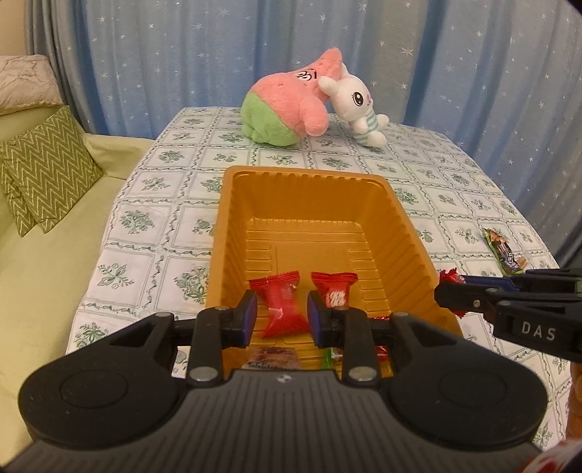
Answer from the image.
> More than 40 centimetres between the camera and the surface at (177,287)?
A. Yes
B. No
B
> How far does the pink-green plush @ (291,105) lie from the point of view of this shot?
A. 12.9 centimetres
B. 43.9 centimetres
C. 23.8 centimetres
B
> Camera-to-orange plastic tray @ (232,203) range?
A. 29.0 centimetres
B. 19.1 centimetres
A
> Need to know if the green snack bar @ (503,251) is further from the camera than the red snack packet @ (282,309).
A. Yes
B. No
A
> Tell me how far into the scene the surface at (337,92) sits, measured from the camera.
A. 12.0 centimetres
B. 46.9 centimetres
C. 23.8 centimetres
B
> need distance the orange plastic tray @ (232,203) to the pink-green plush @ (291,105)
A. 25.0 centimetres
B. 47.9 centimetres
A
